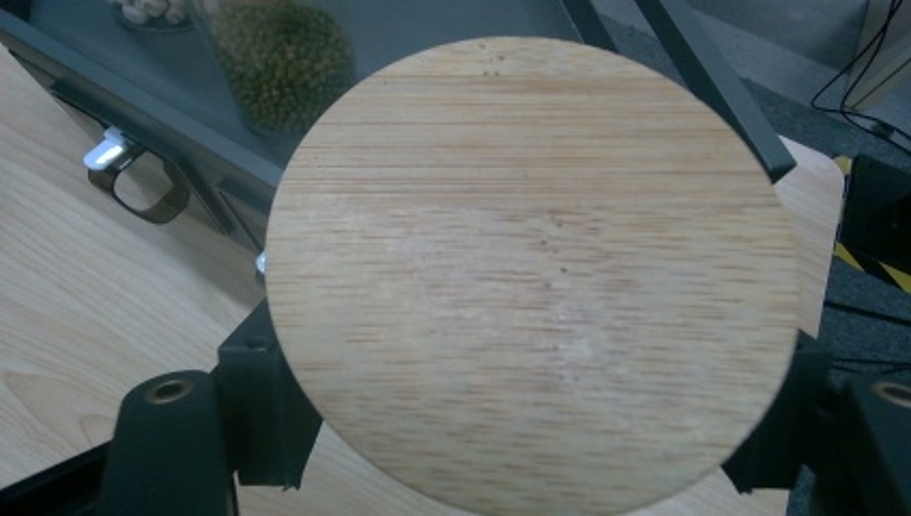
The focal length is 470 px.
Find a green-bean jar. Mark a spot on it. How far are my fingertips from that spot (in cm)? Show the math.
Where the fingertips would meet: at (491, 285), depth ~ 11.2 cm
Green-bean jar: at (280, 41), depth ~ 18.0 cm
Forward = object depth - fingertip depth = 18.0 - 11.2 = 6.8 cm
Right of the fingertips ~ -7.6 cm
Down from the fingertips ~ -9.0 cm
Distance = sqrt(forward**2 + right**2 + down**2) = sqrt(6.8**2 + (-7.6)**2 + (-9.0)**2) = 13.6 cm
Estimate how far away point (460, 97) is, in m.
0.060
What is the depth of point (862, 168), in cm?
120.3
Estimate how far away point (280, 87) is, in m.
0.196
